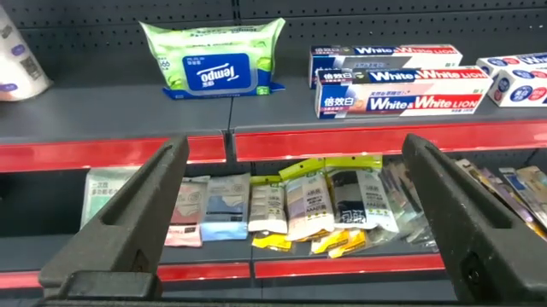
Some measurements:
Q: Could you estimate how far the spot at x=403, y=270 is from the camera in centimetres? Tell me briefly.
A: Roughly 76.0 cm.
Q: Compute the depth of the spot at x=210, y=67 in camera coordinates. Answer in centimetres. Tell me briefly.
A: Somewhere near 41.0 cm.
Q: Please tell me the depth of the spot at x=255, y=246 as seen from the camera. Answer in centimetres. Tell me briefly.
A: I'd say 72.4 cm.
